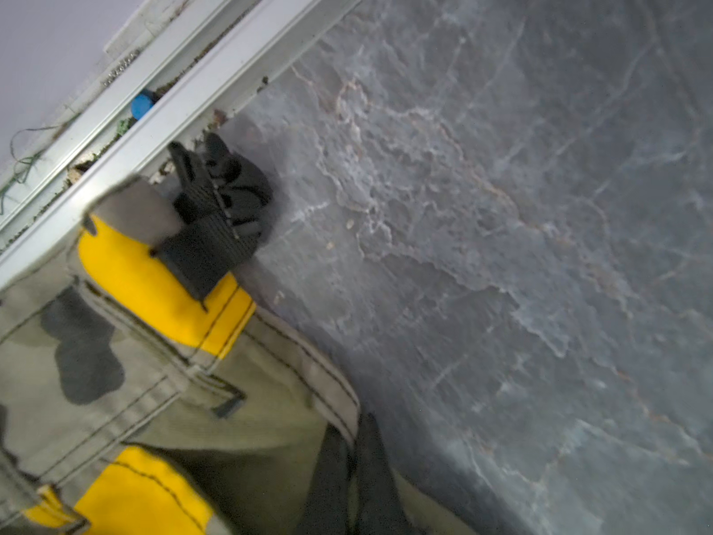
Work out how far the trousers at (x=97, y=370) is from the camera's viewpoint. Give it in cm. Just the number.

9

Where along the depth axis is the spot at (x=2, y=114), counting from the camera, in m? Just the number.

0.12

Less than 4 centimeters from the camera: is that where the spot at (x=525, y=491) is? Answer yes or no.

No

